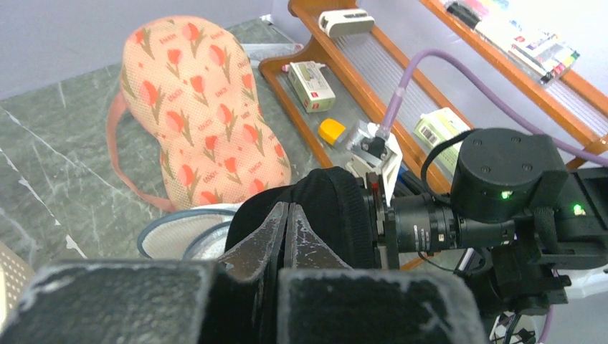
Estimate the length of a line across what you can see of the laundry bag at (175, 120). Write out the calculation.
True size ≈ 22.4 cm
Edge pixels: (108, 147), (256, 88)
Apparent size = √((256 - 108)² + (147 - 88)²) = 159 px
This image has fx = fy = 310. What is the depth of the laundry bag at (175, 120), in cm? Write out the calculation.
Depth = focal length · true size / apparent size = 310 · 22.4 / 159 = 43.7 cm
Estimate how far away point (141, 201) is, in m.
0.45
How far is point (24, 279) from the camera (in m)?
0.31
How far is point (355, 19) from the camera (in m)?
0.54
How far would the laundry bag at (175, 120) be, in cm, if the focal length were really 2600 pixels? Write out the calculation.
Depth = focal length · true size / apparent size = 2600 · 22.4 / 159 = 366.3 cm
